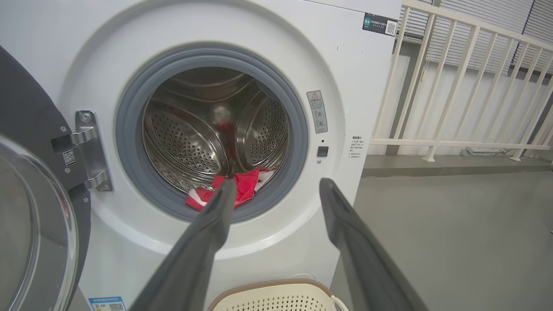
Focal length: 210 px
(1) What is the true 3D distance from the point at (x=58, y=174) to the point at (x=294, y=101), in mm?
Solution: Approximately 371 mm.
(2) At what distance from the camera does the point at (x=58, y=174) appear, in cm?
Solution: Estimated at 27.0 cm.
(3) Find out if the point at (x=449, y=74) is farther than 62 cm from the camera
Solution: yep
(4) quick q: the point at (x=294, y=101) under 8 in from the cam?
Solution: nope
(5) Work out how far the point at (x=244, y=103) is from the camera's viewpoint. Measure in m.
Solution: I'd say 0.718 m.
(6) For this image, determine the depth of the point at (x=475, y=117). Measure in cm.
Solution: I'd estimate 173.3 cm.
